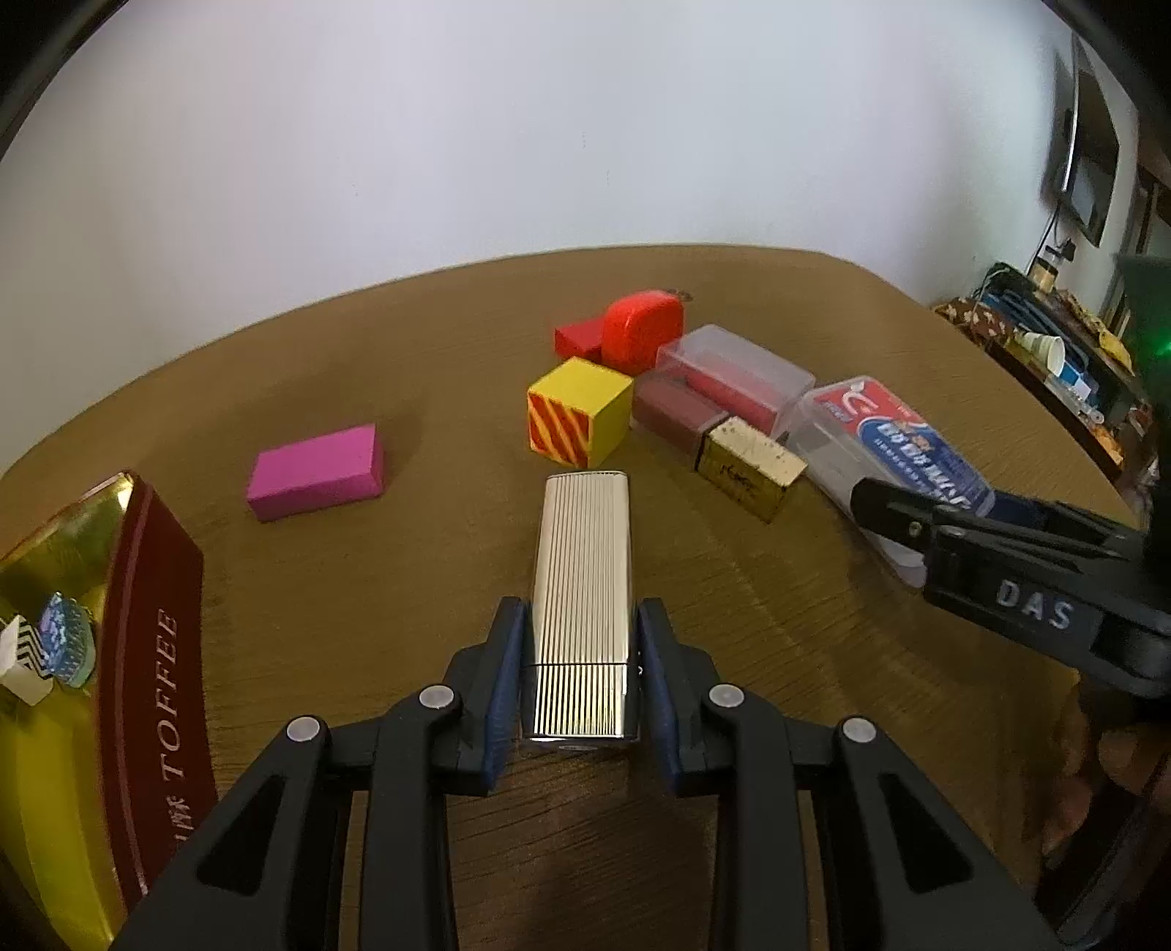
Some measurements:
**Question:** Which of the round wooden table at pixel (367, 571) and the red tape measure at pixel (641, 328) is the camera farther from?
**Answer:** Looks like the red tape measure.

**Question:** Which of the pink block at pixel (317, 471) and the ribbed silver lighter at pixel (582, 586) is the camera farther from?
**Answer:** Looks like the pink block.

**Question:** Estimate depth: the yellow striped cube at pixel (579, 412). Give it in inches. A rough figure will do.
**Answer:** 6 inches.

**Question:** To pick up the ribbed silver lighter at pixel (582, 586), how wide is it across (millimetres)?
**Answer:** Probably around 25 millimetres.

